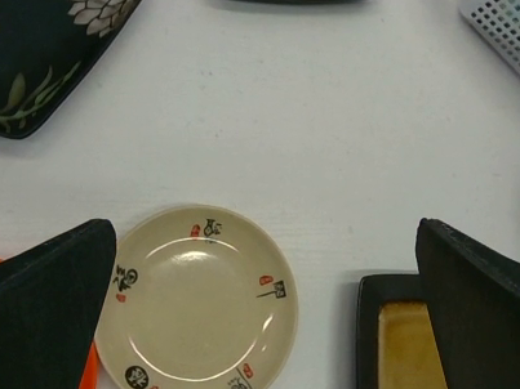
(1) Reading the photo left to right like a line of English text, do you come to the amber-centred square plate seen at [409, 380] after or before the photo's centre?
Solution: after
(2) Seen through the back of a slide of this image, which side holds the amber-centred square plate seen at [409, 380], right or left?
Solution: left
